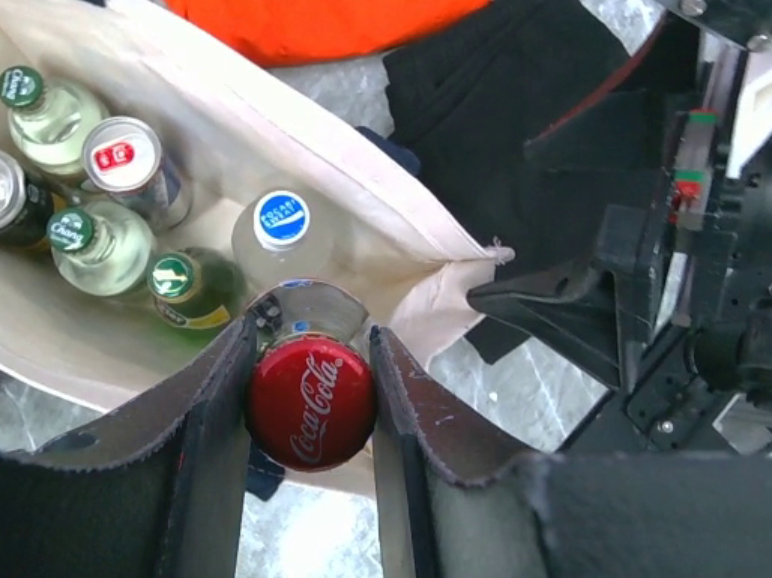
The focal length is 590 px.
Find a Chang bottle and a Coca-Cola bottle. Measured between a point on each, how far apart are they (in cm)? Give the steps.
Chang bottle: pixel (104, 246), depth ≈ 36.4 cm
Coca-Cola bottle: pixel (310, 406), depth ≈ 9.2 cm
Gap in the image plane ≈ 14.6 cm
Depth gap = 36.4 - 9.2 = 27.2 cm
Straight-line distance = √(gap in the image plane² + depth gap²) = √(14.6² + 27.2²) = 30.9 cm
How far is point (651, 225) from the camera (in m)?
0.17
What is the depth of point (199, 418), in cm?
8.5
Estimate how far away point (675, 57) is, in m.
0.23
